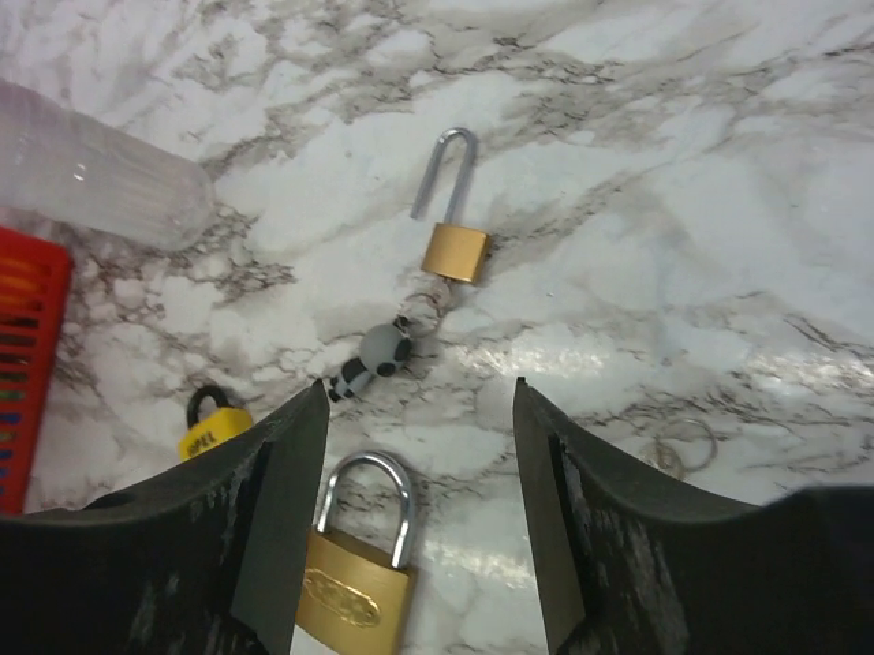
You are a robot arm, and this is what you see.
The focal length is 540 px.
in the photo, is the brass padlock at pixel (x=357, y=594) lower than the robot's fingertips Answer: yes
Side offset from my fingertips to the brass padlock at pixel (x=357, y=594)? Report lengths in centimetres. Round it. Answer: left by 4
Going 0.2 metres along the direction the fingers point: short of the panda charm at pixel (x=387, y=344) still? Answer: no
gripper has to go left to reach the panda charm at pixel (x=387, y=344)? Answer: yes
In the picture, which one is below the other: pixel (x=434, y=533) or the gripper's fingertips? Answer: pixel (x=434, y=533)
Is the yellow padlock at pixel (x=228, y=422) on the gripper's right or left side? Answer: left
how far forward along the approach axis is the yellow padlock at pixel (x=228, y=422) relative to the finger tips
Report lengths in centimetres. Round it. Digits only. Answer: 8
